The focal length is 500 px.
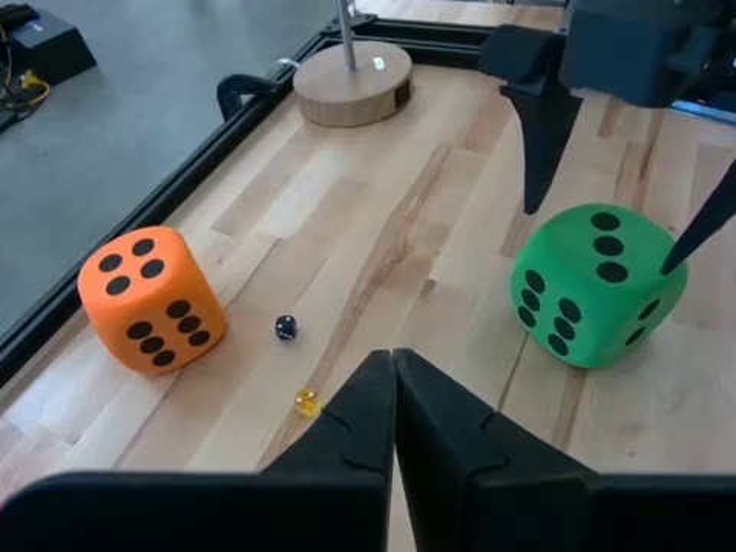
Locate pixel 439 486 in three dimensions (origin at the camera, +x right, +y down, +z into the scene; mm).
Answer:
(10, 31, 72)

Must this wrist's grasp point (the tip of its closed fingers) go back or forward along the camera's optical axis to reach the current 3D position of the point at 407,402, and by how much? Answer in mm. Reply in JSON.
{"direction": "back", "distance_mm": 23}

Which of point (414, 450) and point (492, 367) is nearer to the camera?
point (414, 450)

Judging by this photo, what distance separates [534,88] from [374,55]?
1.192 feet

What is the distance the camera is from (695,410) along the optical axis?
31.6 centimetres

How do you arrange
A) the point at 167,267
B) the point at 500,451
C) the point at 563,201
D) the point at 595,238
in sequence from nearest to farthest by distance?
1. the point at 500,451
2. the point at 595,238
3. the point at 167,267
4. the point at 563,201

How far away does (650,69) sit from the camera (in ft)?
0.65

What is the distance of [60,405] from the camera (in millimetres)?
367

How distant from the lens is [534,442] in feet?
0.22

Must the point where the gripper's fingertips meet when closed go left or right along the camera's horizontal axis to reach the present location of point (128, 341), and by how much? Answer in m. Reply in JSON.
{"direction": "left", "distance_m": 0.170}

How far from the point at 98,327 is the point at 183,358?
0.07m

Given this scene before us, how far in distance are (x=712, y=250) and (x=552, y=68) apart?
223mm

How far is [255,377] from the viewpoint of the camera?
36.5 centimetres

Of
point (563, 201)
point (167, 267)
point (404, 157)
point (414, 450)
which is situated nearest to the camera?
point (414, 450)

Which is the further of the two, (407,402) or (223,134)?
(223,134)

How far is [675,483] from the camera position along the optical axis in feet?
0.12

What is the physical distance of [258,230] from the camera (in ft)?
1.53

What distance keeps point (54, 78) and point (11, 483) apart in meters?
3.11

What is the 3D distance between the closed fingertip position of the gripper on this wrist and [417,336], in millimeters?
266

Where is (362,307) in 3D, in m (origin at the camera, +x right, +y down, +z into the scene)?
(-0.005, 0.025, 0.397)

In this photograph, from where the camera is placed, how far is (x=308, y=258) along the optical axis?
438mm

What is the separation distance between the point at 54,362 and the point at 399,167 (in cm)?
35.8

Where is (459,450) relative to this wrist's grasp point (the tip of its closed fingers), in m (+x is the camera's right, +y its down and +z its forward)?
(0.006, 0.002, -0.045)

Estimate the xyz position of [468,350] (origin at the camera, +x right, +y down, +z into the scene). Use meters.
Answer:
(0.072, 0.054, 0.361)

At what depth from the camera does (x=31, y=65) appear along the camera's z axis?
263.4cm

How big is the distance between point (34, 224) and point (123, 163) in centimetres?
45.2
